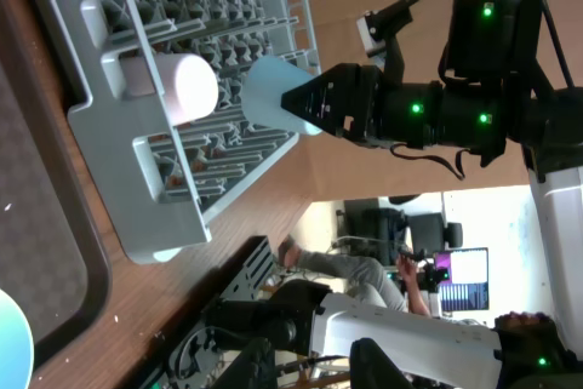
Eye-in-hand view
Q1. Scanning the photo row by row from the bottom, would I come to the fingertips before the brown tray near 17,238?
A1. Yes.

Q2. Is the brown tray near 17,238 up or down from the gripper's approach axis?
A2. Go down.

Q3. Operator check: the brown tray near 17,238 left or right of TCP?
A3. Hmm, left.

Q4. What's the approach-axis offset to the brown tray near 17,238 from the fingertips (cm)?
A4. 19.2 cm.

